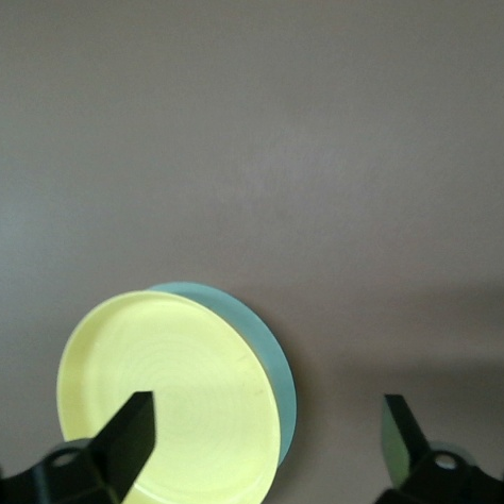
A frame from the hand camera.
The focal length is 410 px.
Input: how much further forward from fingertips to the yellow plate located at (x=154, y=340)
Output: Around 13.8 centimeters forward.
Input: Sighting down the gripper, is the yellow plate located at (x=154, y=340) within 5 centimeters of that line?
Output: nope
